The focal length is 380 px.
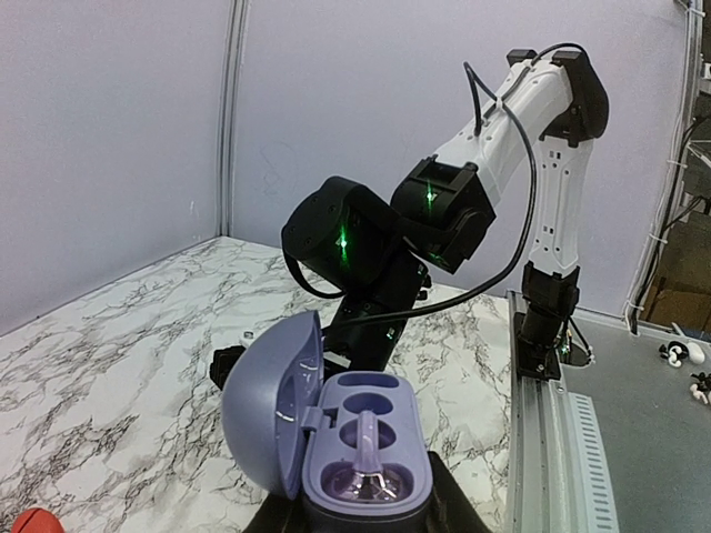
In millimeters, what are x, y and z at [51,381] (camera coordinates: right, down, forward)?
(-389, 135, 345)

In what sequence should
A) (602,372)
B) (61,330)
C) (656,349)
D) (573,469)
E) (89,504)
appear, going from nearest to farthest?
(89,504), (573,469), (61,330), (602,372), (656,349)

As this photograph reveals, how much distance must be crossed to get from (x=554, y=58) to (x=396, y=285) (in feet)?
0.976

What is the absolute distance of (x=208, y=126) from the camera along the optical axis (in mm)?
810

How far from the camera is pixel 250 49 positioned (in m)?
0.785

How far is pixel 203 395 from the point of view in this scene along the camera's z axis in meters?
0.389

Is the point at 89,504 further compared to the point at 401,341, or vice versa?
the point at 401,341

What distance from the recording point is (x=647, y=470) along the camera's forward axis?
0.314 meters

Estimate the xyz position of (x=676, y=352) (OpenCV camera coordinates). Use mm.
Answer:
(609, 153, 542)

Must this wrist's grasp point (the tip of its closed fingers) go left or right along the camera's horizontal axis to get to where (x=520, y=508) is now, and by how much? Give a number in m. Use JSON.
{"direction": "right", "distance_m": 0.148}

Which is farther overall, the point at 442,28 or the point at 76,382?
the point at 442,28

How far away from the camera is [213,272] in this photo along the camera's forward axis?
700mm

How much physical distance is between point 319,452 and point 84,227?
70.4 centimetres

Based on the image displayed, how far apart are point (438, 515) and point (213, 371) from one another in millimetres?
204

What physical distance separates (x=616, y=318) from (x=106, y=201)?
1076 mm

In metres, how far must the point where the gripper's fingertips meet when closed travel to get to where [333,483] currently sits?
0.028

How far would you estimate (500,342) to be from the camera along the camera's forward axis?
564 millimetres

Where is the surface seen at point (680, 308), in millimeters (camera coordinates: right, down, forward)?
(1954, 212, 1725)

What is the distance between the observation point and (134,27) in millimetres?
517

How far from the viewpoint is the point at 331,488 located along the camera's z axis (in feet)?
0.219

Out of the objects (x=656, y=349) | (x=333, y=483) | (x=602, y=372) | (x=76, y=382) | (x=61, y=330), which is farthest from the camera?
(x=656, y=349)

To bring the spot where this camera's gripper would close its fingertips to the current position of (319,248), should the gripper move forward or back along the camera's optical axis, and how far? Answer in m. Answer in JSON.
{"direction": "forward", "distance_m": 0.150}

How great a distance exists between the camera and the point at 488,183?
0.301m

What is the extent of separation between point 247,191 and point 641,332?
98.7 centimetres

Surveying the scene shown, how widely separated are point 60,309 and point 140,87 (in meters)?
0.445

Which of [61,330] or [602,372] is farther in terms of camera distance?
[602,372]

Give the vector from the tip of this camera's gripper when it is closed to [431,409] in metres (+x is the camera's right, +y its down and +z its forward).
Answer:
(0.079, 0.104, 0.318)
